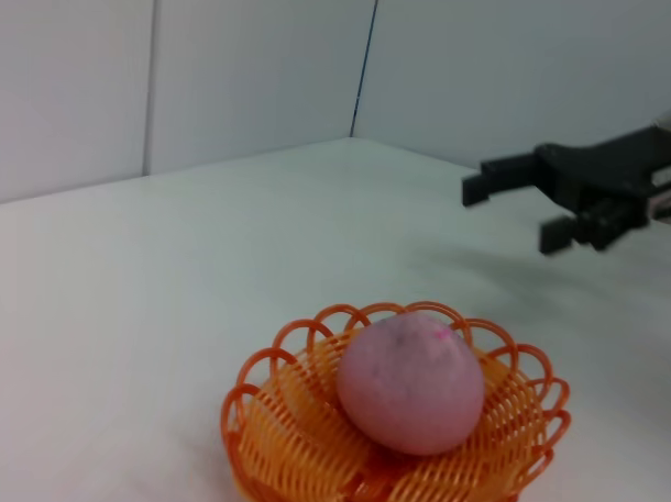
What's the camera's distance to the basket located at column 279, row 454?
A) 18.3 centimeters
B) 28.1 centimeters
-> B)
Please identify which of the spot at pixel column 25, row 4 and the spot at pixel column 298, row 383 is nearest the camera.
A) the spot at pixel column 298, row 383
B) the spot at pixel column 25, row 4
-> A)
What depth does the camera see the spot at pixel column 527, row 90 at?
A) 158.9 centimeters
B) 81.6 centimeters
-> B)
Need to know the nearer one: the spot at pixel column 341, row 3 or the spot at pixel column 328, row 322.
A) the spot at pixel column 328, row 322
B) the spot at pixel column 341, row 3
-> A)
How far is the spot at pixel column 122, row 290 from where the picture was taken?
A) 40.7 centimeters
B) 77.6 centimeters
C) 147.9 centimeters
D) 21.4 centimeters
-> A)
Check: the spot at pixel column 188, row 171 nearer than 110 centimeters to camera?
A) Yes
B) No
-> A)
